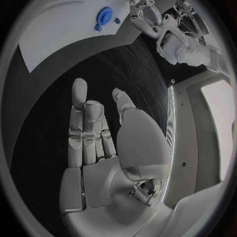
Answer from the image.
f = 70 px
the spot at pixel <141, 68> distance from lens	1.198 m
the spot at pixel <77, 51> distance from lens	0.178 m
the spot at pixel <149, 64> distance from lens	1.485 m
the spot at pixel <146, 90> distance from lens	1.179 m
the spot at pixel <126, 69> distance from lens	0.918 m
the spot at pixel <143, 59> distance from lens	1.359 m
